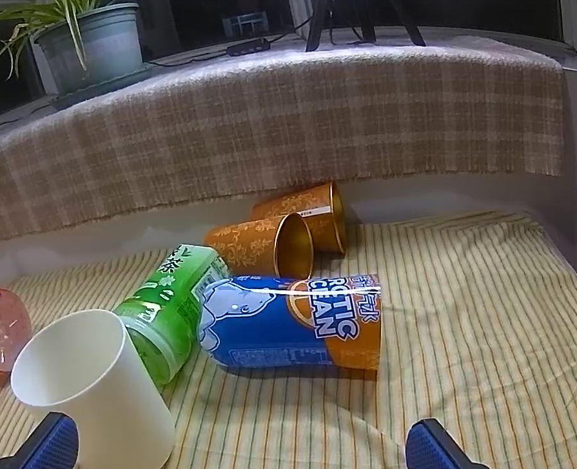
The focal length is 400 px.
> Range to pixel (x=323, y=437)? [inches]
About 8.8 inches.
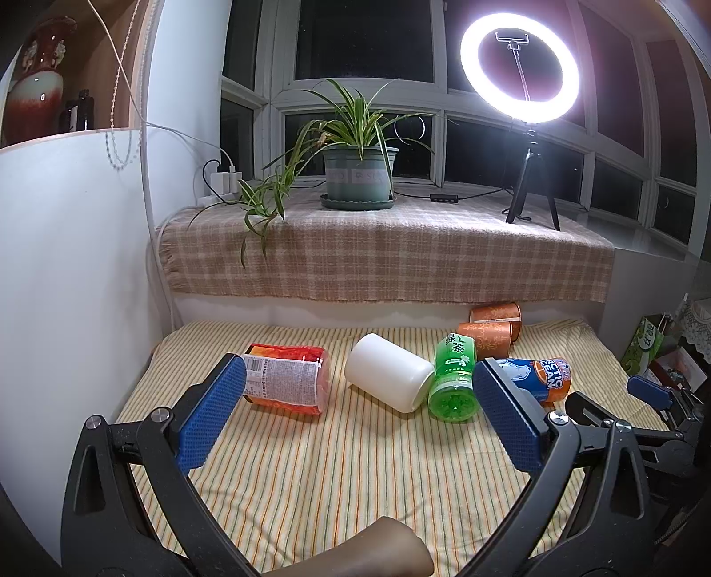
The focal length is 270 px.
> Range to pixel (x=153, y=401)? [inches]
About 11.3 inches.
